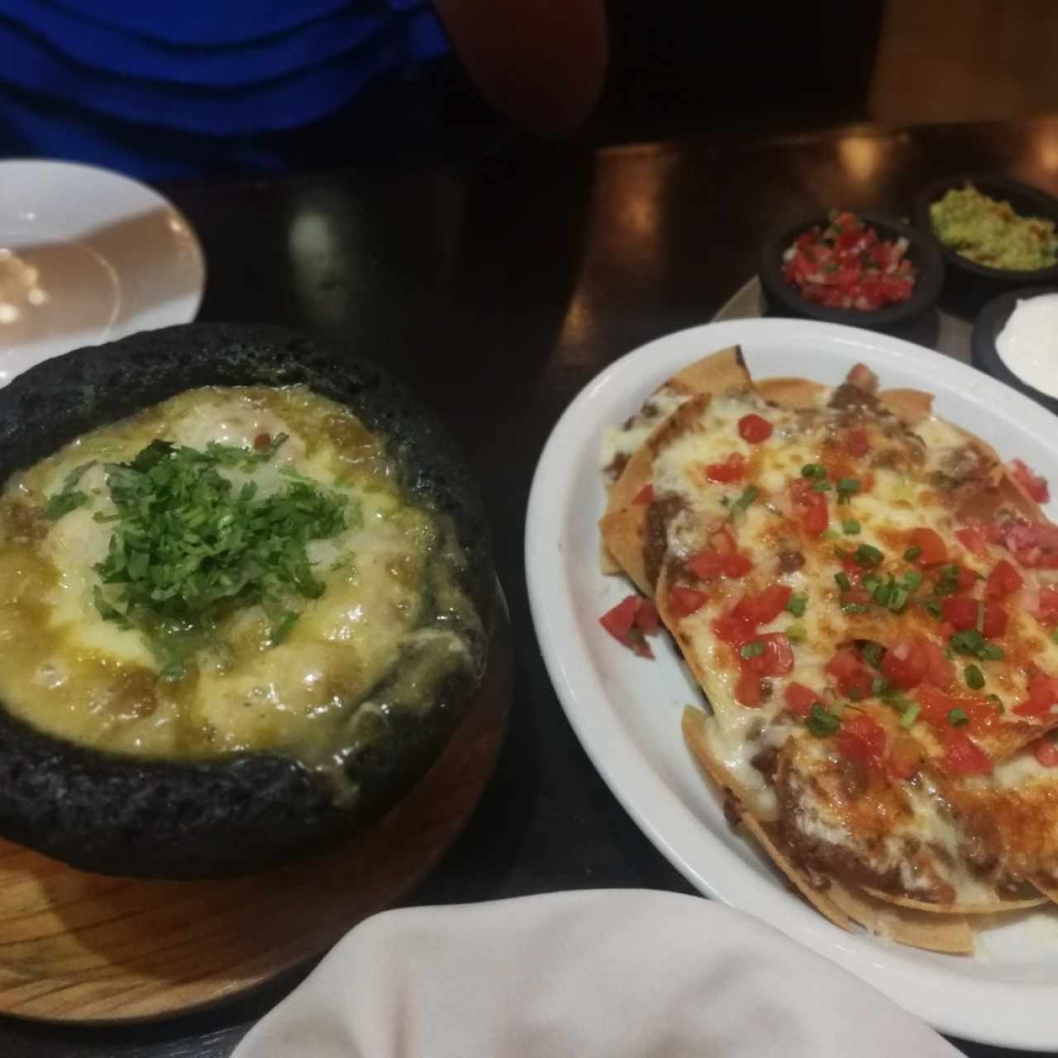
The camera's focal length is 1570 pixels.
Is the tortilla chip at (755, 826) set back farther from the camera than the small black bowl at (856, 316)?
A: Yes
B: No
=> B
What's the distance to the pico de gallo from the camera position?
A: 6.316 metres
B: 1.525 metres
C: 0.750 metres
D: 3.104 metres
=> C
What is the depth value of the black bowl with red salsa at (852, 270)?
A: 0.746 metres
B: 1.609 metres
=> A
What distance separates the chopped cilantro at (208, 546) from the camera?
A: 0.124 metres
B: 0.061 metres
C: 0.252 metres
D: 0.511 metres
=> D
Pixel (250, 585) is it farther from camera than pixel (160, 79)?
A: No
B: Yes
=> A
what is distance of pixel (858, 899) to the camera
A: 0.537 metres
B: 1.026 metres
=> A
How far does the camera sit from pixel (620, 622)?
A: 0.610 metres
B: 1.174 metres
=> A
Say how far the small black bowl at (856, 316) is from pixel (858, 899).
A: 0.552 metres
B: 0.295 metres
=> B
